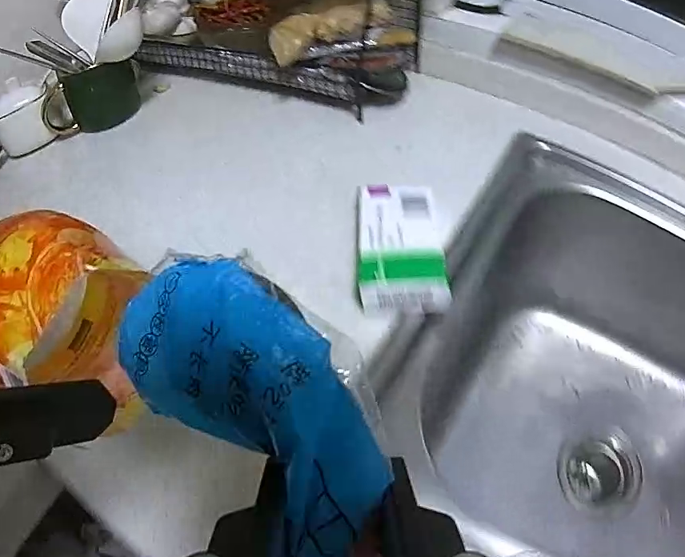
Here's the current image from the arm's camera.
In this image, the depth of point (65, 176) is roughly 0.386 meters.
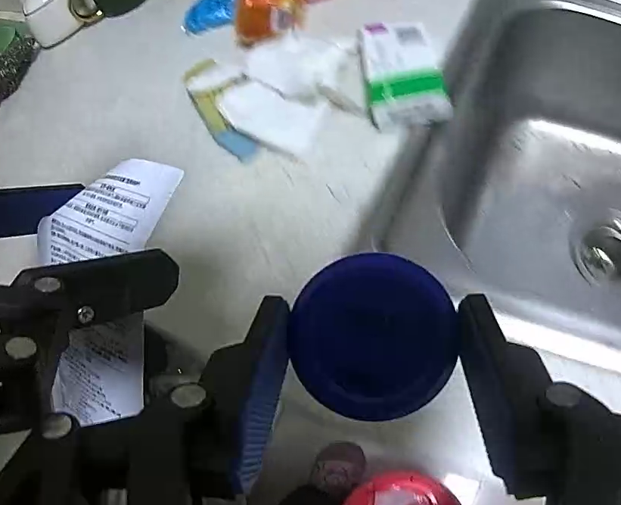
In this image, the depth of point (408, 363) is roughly 0.110 meters.
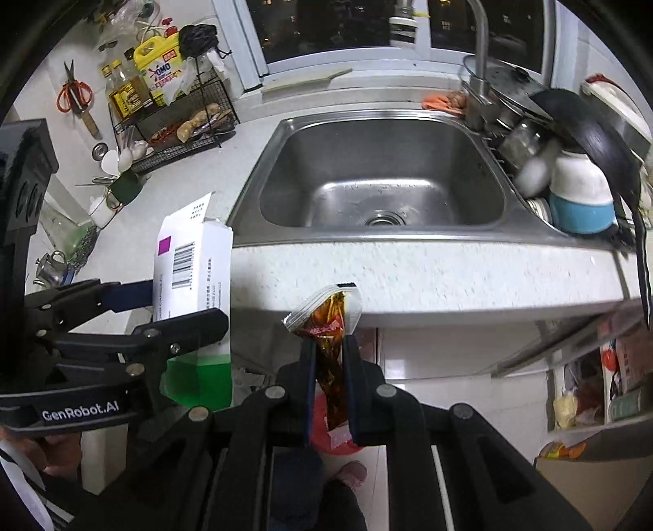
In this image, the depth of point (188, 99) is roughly 0.450 meters.
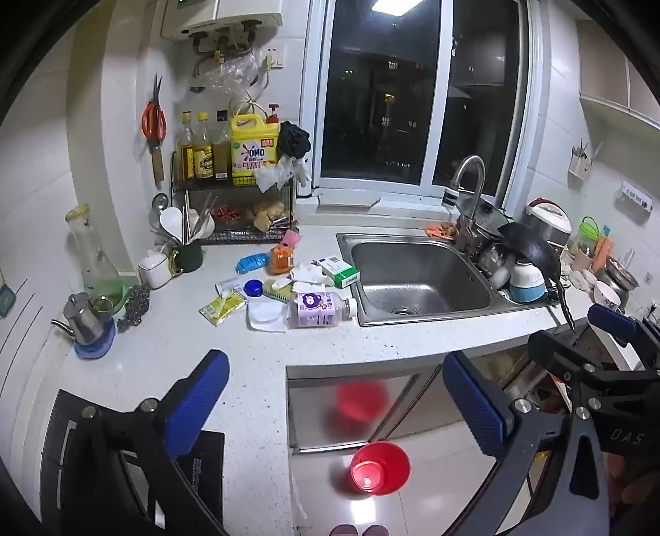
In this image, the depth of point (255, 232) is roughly 0.708 meters.
